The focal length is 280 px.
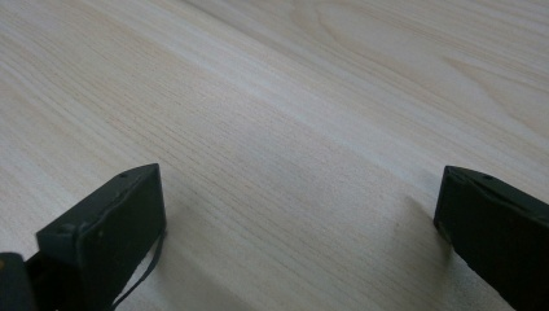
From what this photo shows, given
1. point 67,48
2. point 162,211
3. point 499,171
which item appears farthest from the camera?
point 67,48

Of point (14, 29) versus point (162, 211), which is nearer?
point (162, 211)

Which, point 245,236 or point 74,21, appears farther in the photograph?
point 74,21

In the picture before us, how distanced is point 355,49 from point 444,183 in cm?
8.2

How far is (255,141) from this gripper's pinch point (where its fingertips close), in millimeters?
20

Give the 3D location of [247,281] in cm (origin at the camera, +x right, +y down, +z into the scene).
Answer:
(-0.8, 4.1, 9.0)

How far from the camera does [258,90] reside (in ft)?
0.411

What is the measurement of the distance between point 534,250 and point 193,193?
9.5cm

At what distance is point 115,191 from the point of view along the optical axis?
0.218 ft

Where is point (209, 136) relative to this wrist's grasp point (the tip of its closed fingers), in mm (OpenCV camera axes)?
(-35, -14, 2)

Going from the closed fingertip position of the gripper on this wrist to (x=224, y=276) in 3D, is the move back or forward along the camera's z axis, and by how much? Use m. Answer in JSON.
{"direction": "back", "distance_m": 0.022}

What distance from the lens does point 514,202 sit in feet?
0.205

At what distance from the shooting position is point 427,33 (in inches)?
5.60

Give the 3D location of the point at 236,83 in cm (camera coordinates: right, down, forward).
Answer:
(-1.7, -3.2, 12.7)

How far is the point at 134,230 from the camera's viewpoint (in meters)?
0.069

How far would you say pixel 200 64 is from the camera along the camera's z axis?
0.132m

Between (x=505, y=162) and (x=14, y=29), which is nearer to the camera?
(x=505, y=162)

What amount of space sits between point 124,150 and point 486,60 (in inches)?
6.63

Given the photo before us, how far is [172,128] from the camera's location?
11.6cm

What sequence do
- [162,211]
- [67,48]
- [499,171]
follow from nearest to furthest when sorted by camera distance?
[162,211], [499,171], [67,48]

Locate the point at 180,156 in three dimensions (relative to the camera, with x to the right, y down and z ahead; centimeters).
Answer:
(-3.7, 0.0, 11.0)

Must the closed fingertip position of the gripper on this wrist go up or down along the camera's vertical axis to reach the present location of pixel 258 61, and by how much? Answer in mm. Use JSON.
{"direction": "up", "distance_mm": 51}

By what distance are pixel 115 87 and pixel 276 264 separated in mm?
103

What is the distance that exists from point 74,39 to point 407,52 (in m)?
0.165

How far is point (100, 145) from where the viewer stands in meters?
0.112

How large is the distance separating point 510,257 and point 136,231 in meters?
0.087

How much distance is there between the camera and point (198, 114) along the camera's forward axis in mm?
119
